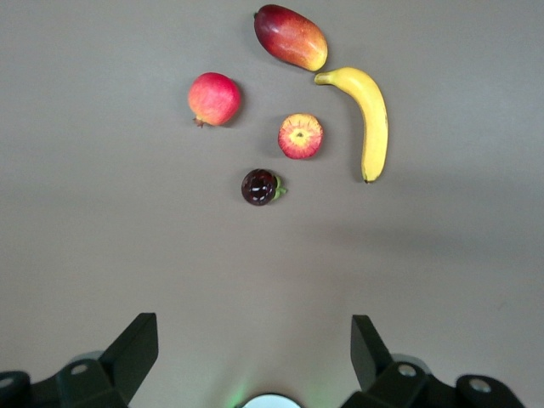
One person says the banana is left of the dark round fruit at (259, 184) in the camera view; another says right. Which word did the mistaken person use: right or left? Left
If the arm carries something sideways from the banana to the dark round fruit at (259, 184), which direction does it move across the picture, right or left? Left
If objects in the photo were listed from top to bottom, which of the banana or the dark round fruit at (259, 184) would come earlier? The banana
